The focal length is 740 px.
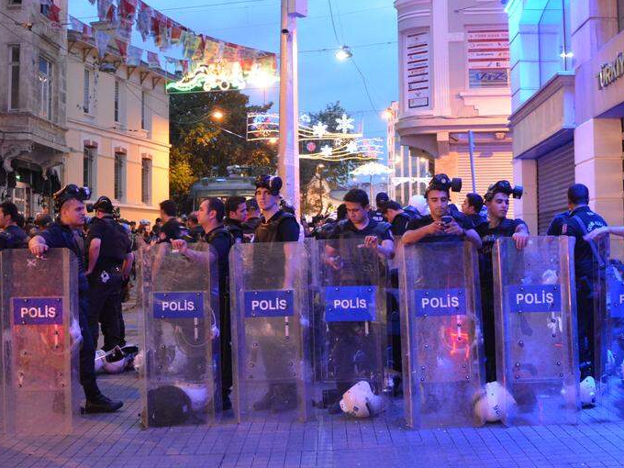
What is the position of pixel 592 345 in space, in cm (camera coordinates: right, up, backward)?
(251, -100, -650)

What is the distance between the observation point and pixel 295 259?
6.19m

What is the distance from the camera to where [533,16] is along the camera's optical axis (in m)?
13.6

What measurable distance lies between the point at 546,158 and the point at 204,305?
9.40 metres

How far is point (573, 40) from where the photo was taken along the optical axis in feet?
35.5

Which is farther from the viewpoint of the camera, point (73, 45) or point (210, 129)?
point (210, 129)

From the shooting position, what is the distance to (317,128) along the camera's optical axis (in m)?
38.0

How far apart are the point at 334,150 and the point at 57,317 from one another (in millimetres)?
38006

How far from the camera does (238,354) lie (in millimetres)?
6248

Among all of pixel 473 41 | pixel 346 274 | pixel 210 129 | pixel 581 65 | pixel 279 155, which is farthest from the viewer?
pixel 210 129

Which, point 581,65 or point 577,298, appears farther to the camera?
point 581,65

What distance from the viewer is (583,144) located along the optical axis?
10262 millimetres

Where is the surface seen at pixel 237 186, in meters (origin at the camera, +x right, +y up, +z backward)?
(-2.29, 1.46, -23.21)

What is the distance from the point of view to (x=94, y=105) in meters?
30.8

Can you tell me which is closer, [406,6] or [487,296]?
[487,296]

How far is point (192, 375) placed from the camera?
6278mm

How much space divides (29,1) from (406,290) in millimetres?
23144

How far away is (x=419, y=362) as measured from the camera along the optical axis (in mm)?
5892

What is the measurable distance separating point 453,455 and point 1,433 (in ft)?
12.2

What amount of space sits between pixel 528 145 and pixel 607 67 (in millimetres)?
4438

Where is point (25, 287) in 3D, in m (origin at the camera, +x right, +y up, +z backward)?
(-2.29, -0.43, -6.14)

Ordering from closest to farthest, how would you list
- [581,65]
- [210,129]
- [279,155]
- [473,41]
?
[581,65]
[279,155]
[473,41]
[210,129]

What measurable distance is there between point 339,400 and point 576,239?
8.30ft
